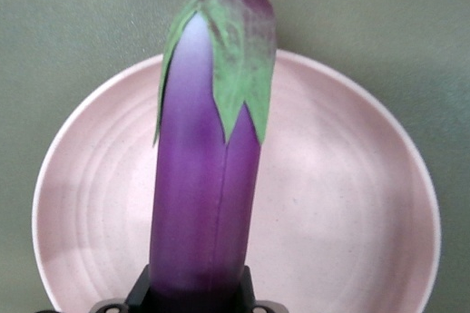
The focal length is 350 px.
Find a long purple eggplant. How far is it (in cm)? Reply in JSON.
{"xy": [220, 51], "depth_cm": 9.3}
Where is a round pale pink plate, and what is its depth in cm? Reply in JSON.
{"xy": [345, 241], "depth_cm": 18.7}
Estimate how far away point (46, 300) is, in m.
0.220
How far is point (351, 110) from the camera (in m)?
0.156
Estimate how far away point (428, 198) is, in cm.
15.5
